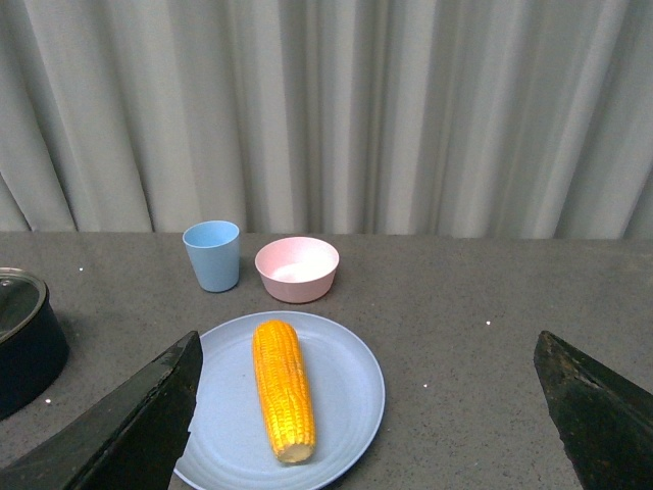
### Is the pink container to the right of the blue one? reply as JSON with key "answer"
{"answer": "yes"}

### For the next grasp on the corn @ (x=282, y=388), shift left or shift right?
left

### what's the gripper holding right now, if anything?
The gripper isn't holding anything.

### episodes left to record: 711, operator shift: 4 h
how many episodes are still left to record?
There are 711 episodes left to record.

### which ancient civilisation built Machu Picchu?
The Inca

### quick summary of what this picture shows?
An ear of yellow corn lies on a pale plate on a dark grey surface, with a blue cup, a pink bowl and a dark lidded pot nearby, a grey curtain behind and two black gripper fingers in front.

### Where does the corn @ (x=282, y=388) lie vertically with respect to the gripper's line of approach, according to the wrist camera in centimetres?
23.1 cm down

